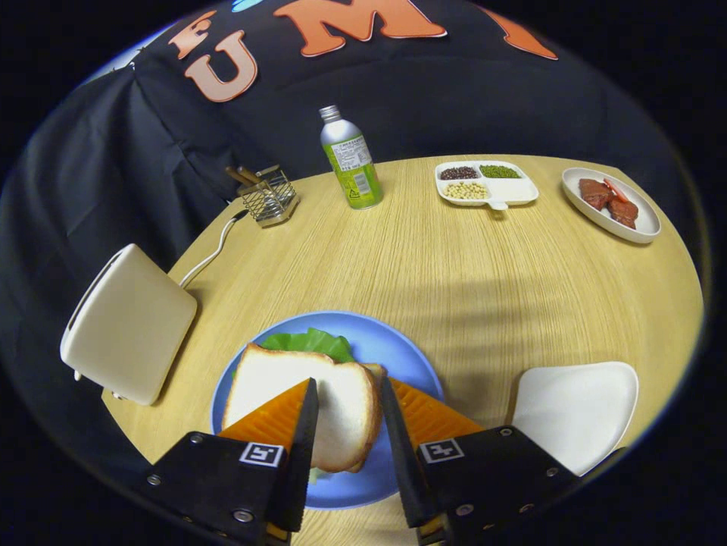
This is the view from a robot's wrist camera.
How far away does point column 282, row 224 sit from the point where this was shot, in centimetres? 46.2 cm
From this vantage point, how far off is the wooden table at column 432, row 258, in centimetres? 28.1 cm
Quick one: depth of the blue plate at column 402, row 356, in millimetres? 177 mm
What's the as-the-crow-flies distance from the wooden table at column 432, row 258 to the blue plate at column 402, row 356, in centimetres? 14.7 cm
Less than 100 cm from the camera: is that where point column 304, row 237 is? yes
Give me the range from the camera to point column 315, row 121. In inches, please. 22.7 in
